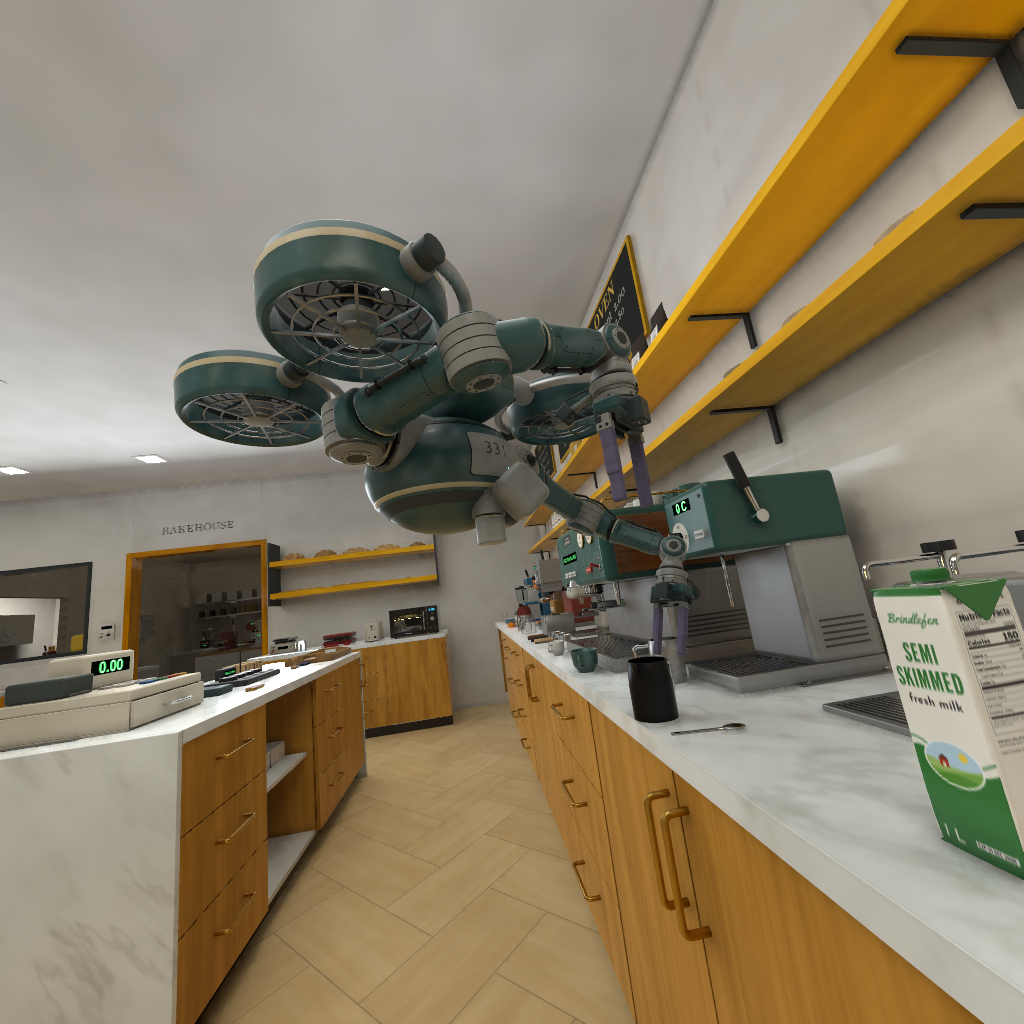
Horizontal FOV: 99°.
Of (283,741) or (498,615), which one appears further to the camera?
(498,615)

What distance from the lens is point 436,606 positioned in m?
4.485

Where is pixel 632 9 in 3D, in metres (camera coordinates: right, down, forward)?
(0.387, -1.615, 1.382)

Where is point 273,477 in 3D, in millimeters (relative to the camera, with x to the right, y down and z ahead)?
(-2902, -420, 5233)

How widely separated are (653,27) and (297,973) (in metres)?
3.415

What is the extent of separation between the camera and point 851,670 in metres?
0.942

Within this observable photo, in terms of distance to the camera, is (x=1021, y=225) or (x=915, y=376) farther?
(x=915, y=376)

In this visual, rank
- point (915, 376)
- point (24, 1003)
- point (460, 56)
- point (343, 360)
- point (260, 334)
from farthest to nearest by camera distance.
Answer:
1. point (260, 334)
2. point (460, 56)
3. point (24, 1003)
4. point (915, 376)
5. point (343, 360)

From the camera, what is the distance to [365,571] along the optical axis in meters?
5.112

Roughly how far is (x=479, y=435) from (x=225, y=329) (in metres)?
2.699

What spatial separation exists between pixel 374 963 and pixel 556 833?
3.115 feet

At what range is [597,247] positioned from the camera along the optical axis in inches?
91.82

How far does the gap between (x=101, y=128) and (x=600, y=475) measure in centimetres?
272.4

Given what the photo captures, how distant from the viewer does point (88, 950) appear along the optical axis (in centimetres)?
113.3

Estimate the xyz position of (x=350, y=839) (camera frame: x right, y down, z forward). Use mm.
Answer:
(-872, 1767, 2321)

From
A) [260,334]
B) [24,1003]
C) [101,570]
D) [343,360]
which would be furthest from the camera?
[101,570]

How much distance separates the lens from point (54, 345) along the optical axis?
100.07 inches

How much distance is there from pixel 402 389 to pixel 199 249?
2272mm

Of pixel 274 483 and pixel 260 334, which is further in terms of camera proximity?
pixel 274 483

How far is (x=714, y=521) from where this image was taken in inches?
38.79

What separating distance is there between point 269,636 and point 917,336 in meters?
5.632

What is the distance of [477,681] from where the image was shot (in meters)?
4.981

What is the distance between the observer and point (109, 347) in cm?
261.8
